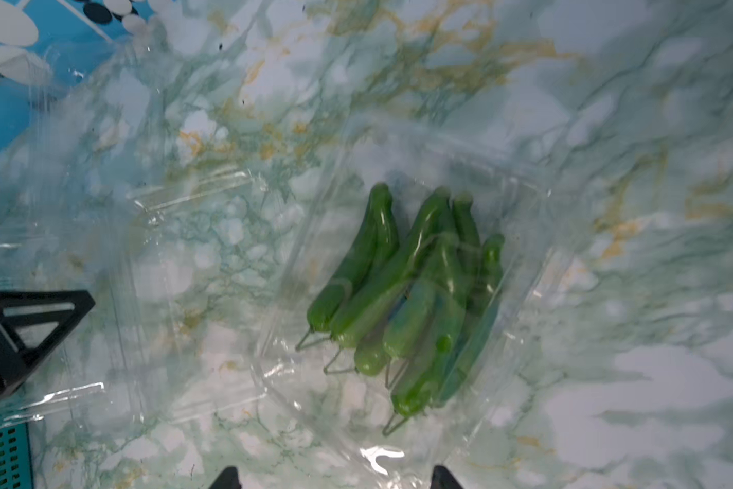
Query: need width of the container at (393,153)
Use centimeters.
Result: 16.5 cm
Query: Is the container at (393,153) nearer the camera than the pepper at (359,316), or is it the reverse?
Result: The pepper
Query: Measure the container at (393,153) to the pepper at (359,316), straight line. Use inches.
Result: 4.3 in
